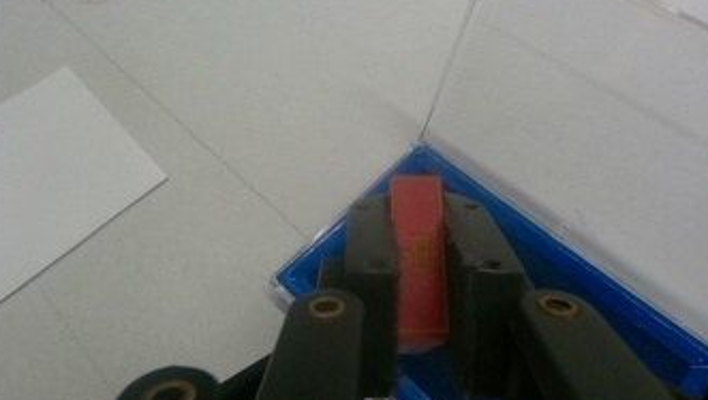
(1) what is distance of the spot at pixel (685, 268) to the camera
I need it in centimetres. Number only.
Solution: 17.8
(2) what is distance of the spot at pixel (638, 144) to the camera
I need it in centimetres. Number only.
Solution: 20.8
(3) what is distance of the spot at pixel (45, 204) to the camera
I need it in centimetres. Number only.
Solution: 21.7
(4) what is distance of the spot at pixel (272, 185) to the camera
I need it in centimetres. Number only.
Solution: 21.3
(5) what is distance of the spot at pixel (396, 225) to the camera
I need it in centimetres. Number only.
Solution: 9.6
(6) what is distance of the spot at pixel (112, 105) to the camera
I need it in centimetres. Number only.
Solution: 24.4
